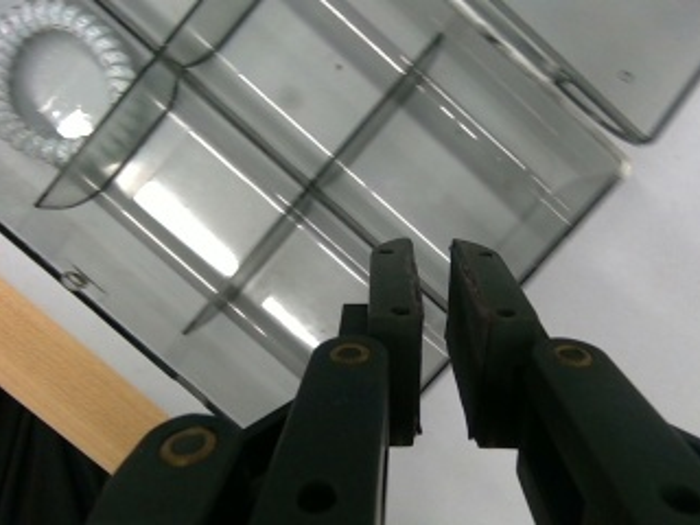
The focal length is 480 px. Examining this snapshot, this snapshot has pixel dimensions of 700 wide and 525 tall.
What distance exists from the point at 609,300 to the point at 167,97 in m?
0.169

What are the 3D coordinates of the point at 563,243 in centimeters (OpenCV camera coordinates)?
(7.5, -0.7, 16.1)

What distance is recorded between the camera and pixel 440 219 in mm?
164

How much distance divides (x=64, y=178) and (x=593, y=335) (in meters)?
0.192

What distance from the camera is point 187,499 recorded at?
0.164 ft

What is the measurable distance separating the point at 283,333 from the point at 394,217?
0.058 metres

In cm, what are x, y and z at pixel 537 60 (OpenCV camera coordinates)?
(6.4, -6.9, 15.6)

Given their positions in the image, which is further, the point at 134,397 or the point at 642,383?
the point at 134,397

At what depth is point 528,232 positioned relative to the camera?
0.161 metres

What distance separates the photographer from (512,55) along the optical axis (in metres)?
0.156

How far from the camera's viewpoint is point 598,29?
15.3 centimetres

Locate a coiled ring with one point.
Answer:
(51,82)

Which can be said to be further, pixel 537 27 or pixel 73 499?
pixel 73 499

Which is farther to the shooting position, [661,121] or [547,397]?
[661,121]

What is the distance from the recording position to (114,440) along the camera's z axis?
206 millimetres

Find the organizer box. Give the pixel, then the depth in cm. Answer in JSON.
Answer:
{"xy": [541, 184], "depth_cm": 16.0}

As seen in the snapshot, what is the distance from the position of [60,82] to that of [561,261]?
0.184m

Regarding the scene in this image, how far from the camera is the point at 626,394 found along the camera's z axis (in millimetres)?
59

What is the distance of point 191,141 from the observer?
0.555 feet
